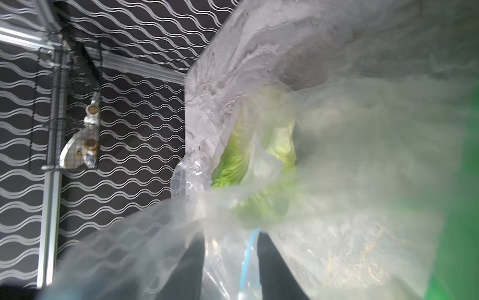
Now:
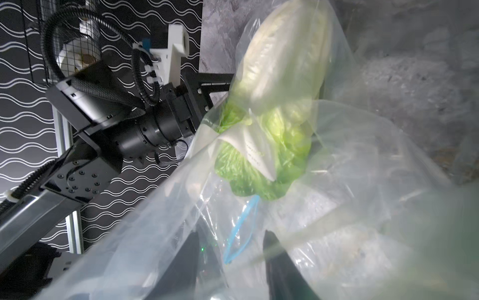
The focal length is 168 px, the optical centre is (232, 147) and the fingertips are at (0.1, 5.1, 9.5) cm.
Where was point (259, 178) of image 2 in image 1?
[263, 204]
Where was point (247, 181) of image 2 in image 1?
[253, 209]
